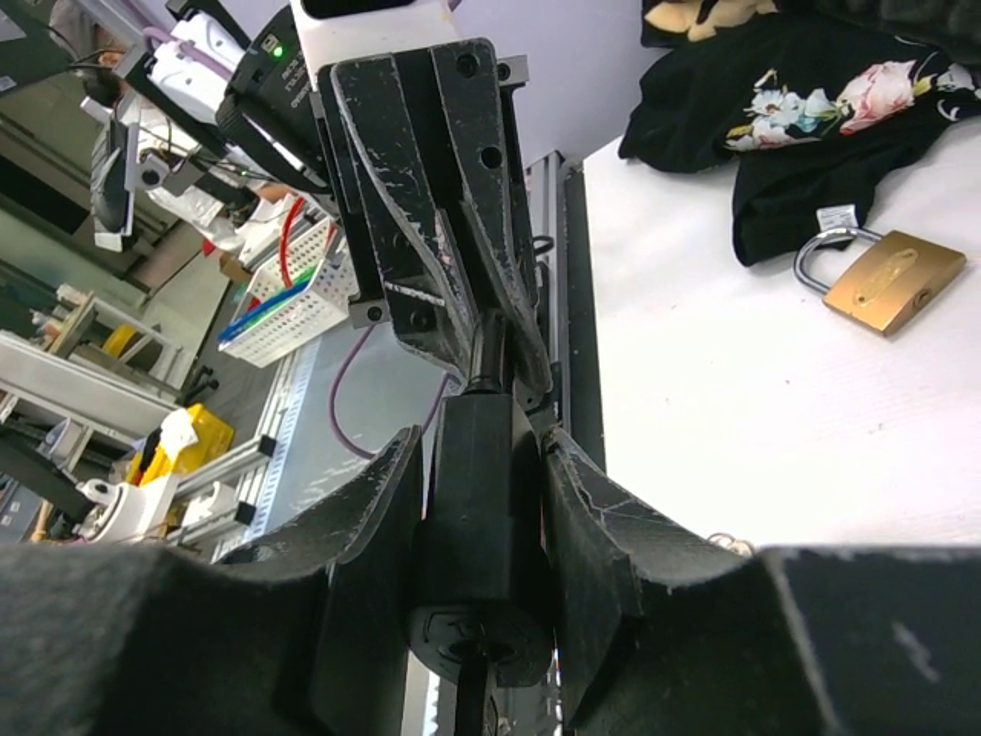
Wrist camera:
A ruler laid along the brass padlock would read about 10 centimeters.
